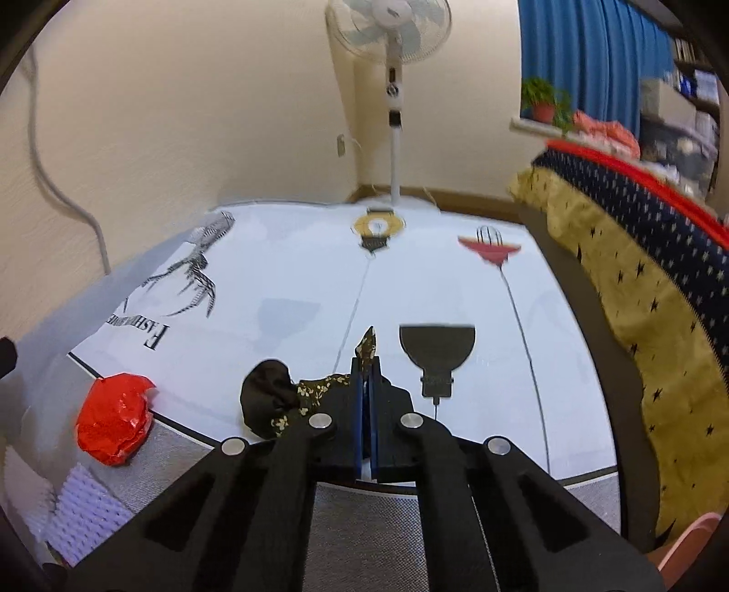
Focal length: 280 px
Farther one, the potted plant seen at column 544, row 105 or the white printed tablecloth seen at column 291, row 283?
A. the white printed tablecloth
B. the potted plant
B
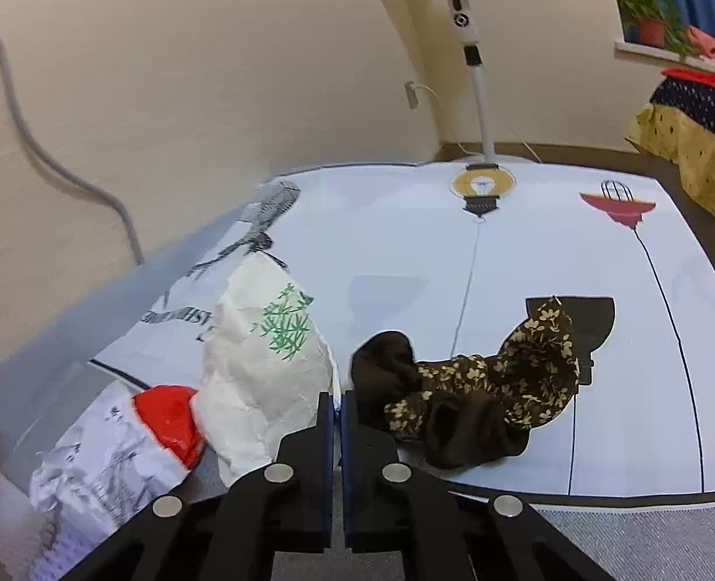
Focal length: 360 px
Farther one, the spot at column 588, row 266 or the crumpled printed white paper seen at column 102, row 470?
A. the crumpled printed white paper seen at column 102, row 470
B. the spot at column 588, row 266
B
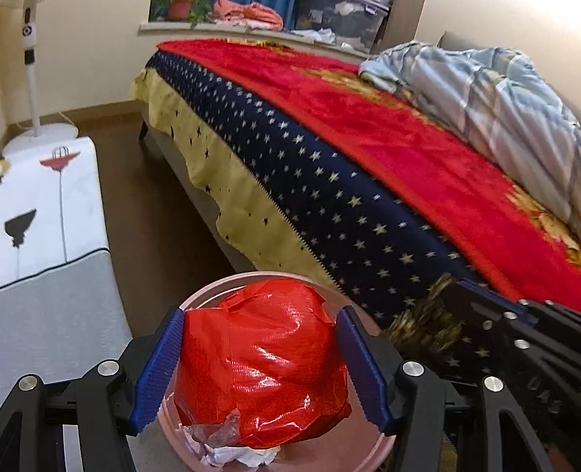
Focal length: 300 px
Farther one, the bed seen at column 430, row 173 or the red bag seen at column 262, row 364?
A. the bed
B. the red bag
A
